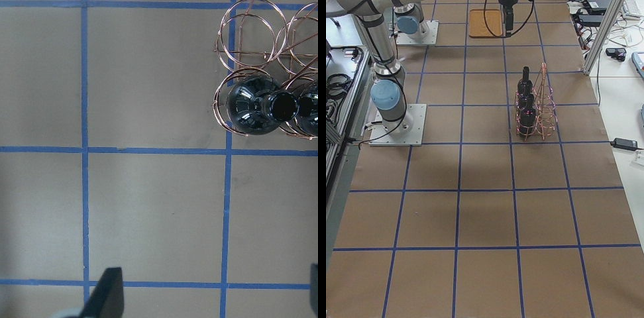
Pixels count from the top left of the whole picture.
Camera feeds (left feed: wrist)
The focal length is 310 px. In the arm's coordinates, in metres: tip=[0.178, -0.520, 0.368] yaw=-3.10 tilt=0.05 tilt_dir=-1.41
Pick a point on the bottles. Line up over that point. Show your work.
Bottles: pixel (256, 105)
Going straight down, the gripper lands at: (200, 183)
Gap right in the image ≈ 0.056 m
Gap up in the image ≈ 0.106 m
Image right, in the arm's axes = (cos(yaw), sin(yaw)) = (cos(-3.10), sin(-3.10)) = (-0.999, -0.042)
Image up, in the arm's axes = (-sin(yaw), cos(yaw)) = (0.042, -0.999)
Move = gap right * image right + gap up * image up = 0.056 * (-0.999, -0.042) + 0.106 * (0.042, -0.999) = (-0.051, -0.108) m
New position = tip + move = (0.178, -0.520) + (-0.051, -0.108) = (0.127, -0.628) m
Distance to move = sqrt((-0.051)^2 + (-0.108)^2) = 0.119 m
Lined up before moving (within 0.02 m)? 0.119 >= 0.02, so no
